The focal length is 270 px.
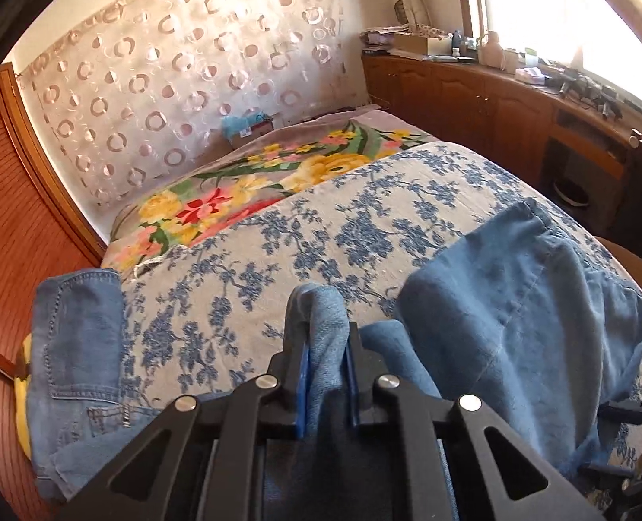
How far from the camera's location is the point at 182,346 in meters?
0.210

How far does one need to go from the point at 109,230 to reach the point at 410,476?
2.352 metres

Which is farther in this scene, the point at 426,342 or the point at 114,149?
the point at 114,149

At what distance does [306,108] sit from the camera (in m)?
1.731

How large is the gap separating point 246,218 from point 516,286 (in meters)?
0.292

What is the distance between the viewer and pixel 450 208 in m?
0.253

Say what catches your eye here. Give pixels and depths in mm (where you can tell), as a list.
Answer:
- blue floral bedspread (373, 217): 266 mm
- stitched pocket (77, 342)
- flowered blanket (243, 182): 944 mm
- pants (524, 320): 155 mm
- window (567, 23)
- curtain (179, 70): 1202 mm

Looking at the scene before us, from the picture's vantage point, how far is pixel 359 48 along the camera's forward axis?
1546 millimetres

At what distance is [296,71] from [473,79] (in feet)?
3.879

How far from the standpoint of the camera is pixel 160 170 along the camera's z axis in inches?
62.14

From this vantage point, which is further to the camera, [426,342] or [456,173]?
[456,173]

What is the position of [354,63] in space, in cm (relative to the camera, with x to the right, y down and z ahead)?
(25.0, -151.5, 161.8)

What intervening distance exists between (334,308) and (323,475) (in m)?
0.068

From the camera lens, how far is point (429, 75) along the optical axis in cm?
118.7

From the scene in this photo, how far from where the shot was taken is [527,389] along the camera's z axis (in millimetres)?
124

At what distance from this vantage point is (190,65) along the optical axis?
1.218m

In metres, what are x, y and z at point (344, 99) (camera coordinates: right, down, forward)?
(0.176, -1.247, 1.785)

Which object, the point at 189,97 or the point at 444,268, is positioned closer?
the point at 444,268
